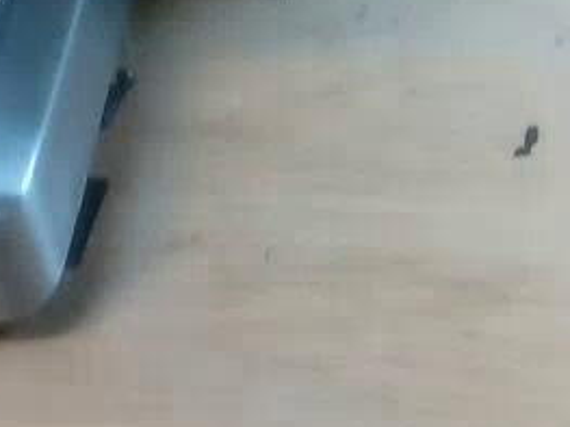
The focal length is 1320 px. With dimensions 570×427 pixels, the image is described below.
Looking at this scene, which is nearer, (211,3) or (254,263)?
(254,263)

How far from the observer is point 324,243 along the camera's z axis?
39.4 cm

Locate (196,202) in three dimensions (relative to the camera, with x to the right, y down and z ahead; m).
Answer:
(-0.028, -0.003, 0.415)

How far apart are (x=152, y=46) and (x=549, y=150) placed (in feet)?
0.485

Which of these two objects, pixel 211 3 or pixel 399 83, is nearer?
pixel 399 83

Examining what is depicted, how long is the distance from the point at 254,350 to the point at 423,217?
0.065m

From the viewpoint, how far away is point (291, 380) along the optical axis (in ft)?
1.198

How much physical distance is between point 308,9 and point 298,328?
135 millimetres

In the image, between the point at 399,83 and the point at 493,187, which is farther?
the point at 399,83

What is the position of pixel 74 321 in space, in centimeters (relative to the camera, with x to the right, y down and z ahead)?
(-6.3, 3.2, 39.4)

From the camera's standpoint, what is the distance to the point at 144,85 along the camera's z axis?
0.453 m

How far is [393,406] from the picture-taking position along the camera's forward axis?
1.160ft

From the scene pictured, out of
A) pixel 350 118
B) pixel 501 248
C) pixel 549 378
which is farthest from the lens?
pixel 350 118

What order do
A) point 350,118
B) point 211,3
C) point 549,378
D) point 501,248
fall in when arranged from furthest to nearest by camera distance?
1. point 211,3
2. point 350,118
3. point 501,248
4. point 549,378

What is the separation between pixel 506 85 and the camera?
0.420 meters

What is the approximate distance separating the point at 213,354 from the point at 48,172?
69mm

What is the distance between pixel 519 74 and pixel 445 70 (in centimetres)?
2.4

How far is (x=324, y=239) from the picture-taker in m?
0.395

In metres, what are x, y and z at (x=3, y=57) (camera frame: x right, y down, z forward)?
(-0.082, -0.046, 0.389)

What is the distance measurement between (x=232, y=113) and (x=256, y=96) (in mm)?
10

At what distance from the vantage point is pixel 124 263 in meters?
0.405

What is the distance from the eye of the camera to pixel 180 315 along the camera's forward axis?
38.8cm

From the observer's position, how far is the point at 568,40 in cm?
42.7
